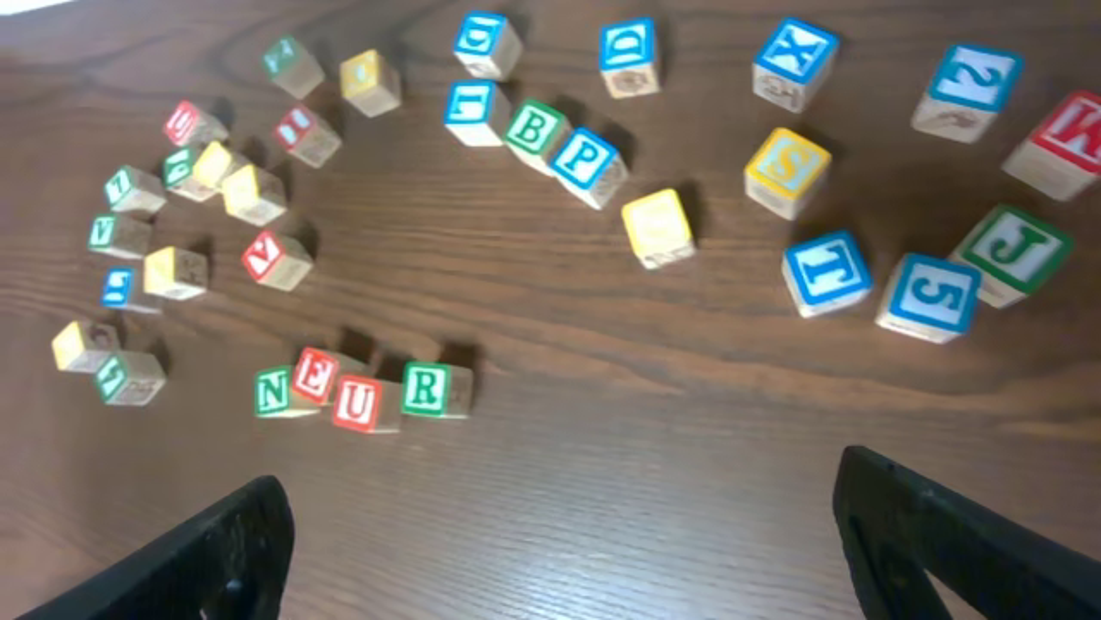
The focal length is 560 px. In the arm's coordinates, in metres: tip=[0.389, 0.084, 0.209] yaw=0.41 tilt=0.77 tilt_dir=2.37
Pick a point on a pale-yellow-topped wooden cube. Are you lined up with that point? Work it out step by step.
Pale-yellow-topped wooden cube: at (174, 266)
Going straight down, the gripper lands at: (688, 478)
Offset right in the image: about -0.368 m
Offset up in the image: about 0.148 m
Image right, in the arm's axes = (cos(yaw), sin(yaw)) = (cos(0.41), sin(0.41)) = (0.917, 0.399)
Image up, in the arm's axes = (-sin(yaw), cos(yaw)) = (-0.399, 0.917)
Move = offset right * image right + offset up * image up = -0.368 * (0.917, 0.399) + 0.148 * (-0.399, 0.917) = (-0.397, -0.011) m
New position = tip + move = (0.389, 0.084) + (-0.397, -0.011) = (-0.008, 0.073) m
Length of the move = sqrt((-0.397)^2 + (-0.011)^2) = 0.397 m
Lined up (within 0.02 m)? 0.397 >= 0.02, so no
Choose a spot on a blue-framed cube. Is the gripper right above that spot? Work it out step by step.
Blue-framed cube: at (828, 276)
Going straight down, the gripper lands at: (688, 478)
Offset right in the image: about 0.074 m
Offset up in the image: about 0.092 m
Image right, in the arm's axes = (cos(yaw), sin(yaw)) = (cos(0.41), sin(0.41)) = (0.917, 0.399)
Image up, in the arm's axes = (-sin(yaw), cos(yaw)) = (-0.399, 0.917)
Move = offset right * image right + offset up * image up = 0.074 * (0.917, 0.399) + 0.092 * (-0.399, 0.917) = (0.031, 0.114) m
New position = tip + move = (0.389, 0.084) + (0.031, 0.114) = (0.420, 0.198) m
Length of the move = sqrt(0.031^2 + 0.114^2) = 0.118 m
Lined up (within 0.02 m)? 0.118 >= 0.02, so no
